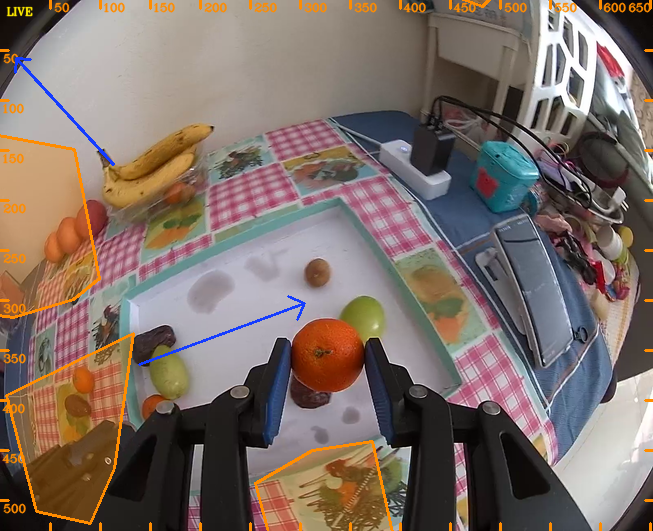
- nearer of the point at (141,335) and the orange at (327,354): orange at (327,354)
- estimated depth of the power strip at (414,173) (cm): 30
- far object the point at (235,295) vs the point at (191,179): point at (191,179)
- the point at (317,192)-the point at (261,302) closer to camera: point at (261,302)
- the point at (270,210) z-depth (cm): 30
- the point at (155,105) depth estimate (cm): 29
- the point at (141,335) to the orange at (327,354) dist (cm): 21
